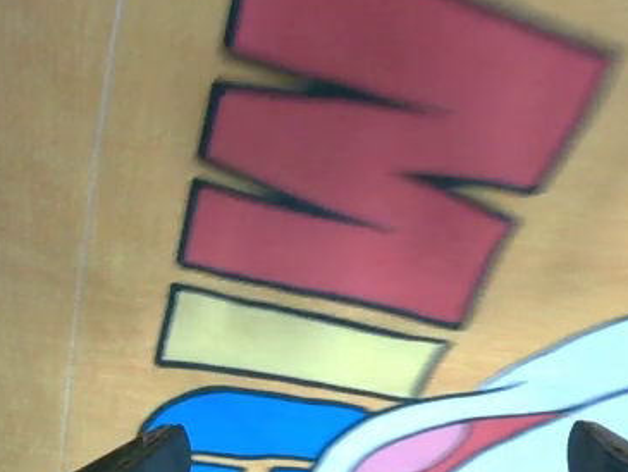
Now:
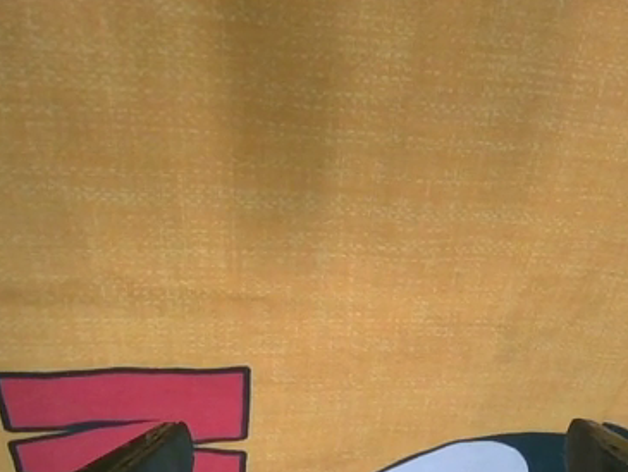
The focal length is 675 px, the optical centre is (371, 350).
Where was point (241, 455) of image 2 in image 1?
[514, 224]
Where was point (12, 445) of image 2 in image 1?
[213, 93]
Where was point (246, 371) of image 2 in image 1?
[610, 61]
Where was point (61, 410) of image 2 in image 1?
[317, 43]
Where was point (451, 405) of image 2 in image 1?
out of view
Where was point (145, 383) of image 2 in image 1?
[463, 31]
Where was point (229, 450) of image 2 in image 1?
[503, 210]
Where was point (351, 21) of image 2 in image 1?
out of view
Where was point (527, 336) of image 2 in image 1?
out of view
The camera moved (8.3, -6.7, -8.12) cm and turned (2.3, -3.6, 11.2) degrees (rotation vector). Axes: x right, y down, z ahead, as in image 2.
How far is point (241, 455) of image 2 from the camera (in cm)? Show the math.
Same point in image 1: (514, 224)
Lens distortion: small
Without the rotation = (514, 224) rotated by (-2.3, 3.6, -11.2) degrees = (533, 220)
Parallax in x = 533 − 241 = 292 px
Pixels from centre = 533 − 371 = 162 px
Depth = (focal length × move right − pixels from centre × move ahead) ÷ parallax = (675 × 8.3 − 162 × (-8.12)) ÷ 292 = (5602.5 − (-1315.44)) ÷ 292 = 6917.94 ÷ 292 = 23.7 cm
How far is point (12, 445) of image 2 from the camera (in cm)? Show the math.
Same point in image 1: (213, 93)
Lens distortion: small
Without the rotation = (213, 93) rotated by (-2.3, 3.6, -11.2) degrees = (216, 157)
Parallax in y = 157 − 445 = -288 px
Pixels from centre = 157 − 350 = -193 px
Depth = (focal length × move down − pixels from centre × move ahead) ÷ parallax = (675 × (-6.7) − (-193) × (-8.12)) ÷ (-288) = (-4522.5 − 1567.16) ÷ (-288) = -6089.66 ÷ (-288) = 21.1 cm
